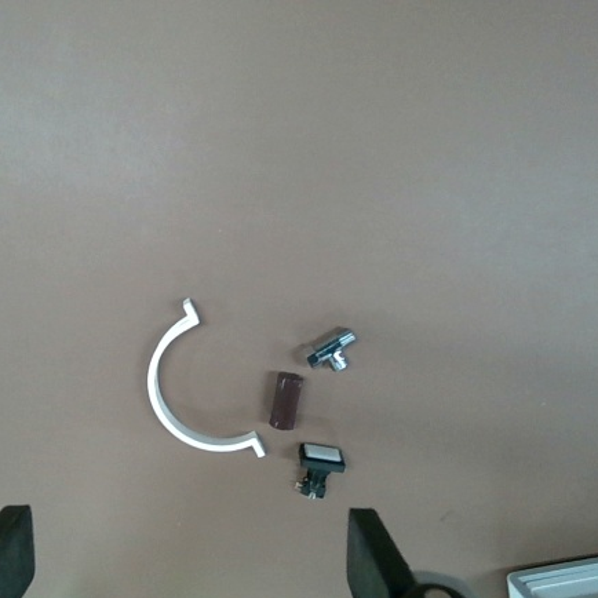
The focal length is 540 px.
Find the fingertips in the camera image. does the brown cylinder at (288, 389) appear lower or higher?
higher
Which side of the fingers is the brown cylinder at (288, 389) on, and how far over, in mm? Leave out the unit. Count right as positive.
82
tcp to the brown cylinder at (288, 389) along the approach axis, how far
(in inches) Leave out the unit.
16.9
